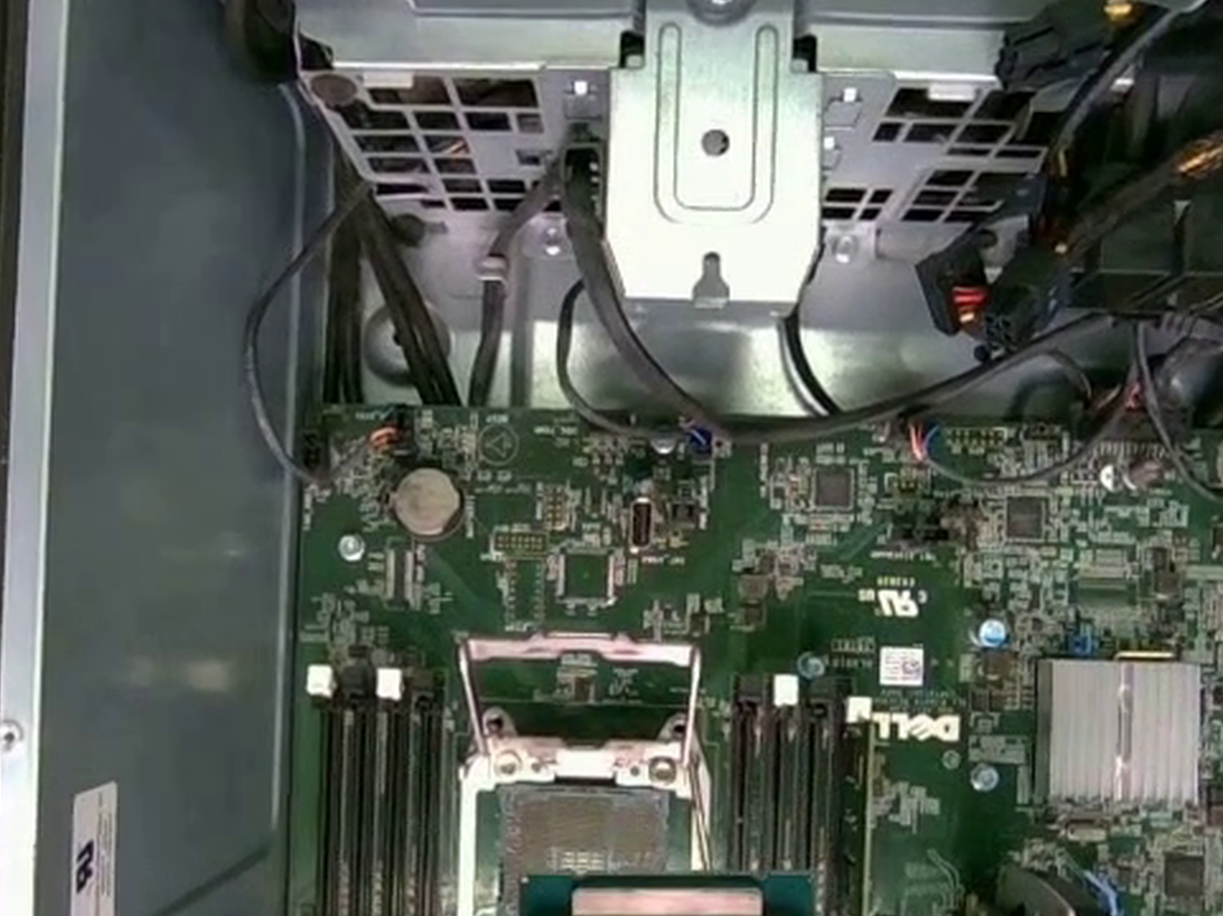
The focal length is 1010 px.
Can you confirm whether the finned heat sink @ (1117, 731) is wider than 9 centimeters? Reply YES or NO.
Answer: NO
which direction does the cpu cover @ (575, 652) need to be dragged to reach the finned heat sink @ (1117, 731), right or left?
Answer: right
